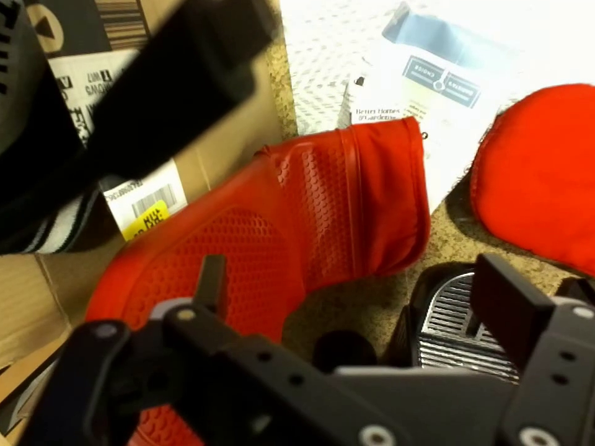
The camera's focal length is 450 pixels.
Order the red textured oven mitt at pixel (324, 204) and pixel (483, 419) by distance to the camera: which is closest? Pixel (483, 419), I think.
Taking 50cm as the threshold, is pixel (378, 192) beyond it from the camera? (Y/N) N
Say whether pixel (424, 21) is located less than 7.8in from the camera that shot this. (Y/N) N
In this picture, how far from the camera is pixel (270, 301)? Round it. 0.30m from the camera.
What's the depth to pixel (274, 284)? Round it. It's roughly 0.31m from the lens.
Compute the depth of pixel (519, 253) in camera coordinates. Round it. Pixel (519, 253) sits about 0.46m away.
